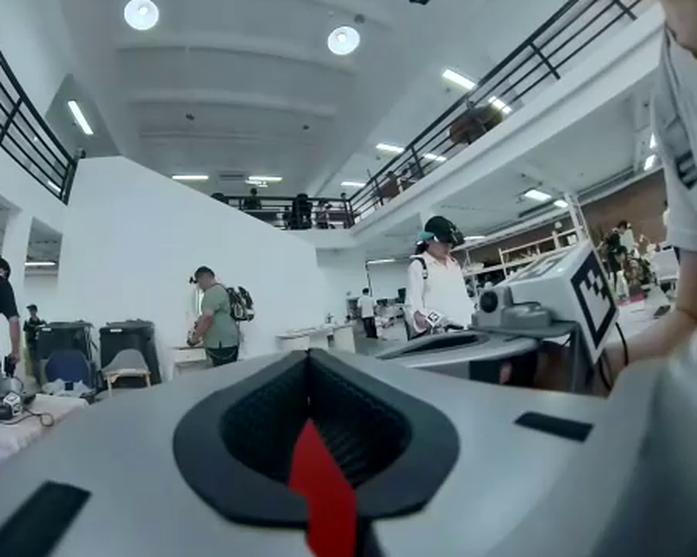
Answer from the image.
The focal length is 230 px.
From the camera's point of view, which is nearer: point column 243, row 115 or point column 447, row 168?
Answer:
Point column 447, row 168 sits closer.
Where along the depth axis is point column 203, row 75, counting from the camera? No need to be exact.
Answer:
Point column 203, row 75 sits about 2.6 m away.
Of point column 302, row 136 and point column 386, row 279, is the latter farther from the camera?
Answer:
Yes.
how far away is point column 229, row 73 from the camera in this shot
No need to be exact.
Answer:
The depth is 2.8 m.
